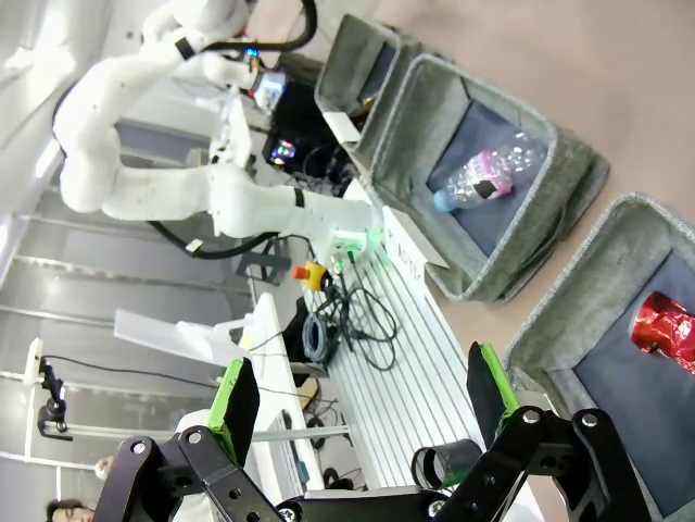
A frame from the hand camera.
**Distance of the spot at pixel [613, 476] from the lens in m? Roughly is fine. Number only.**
0.07

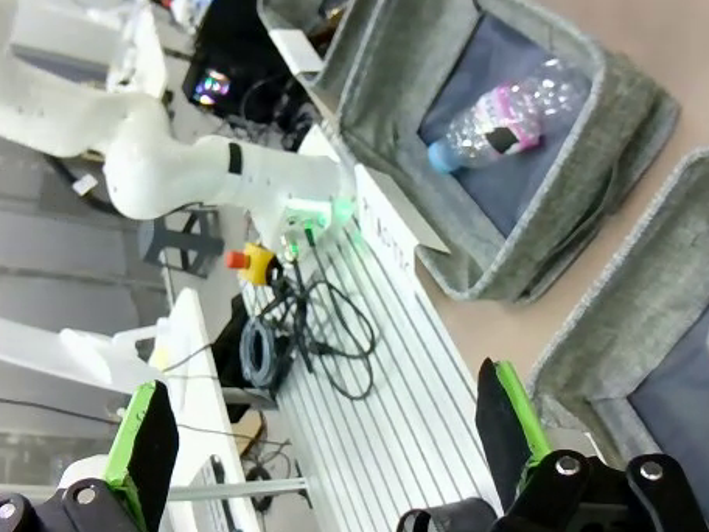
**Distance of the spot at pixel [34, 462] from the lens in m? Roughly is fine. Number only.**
2.46

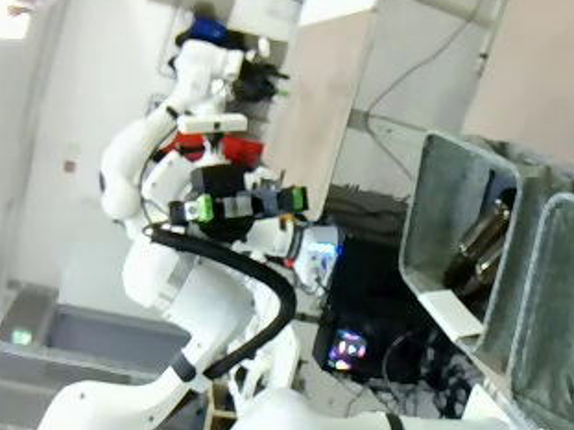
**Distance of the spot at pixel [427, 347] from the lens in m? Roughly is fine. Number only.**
2.49

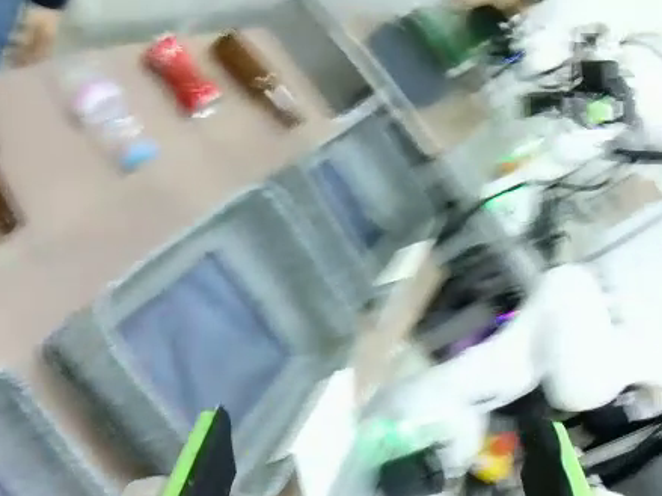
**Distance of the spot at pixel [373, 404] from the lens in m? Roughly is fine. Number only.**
0.93

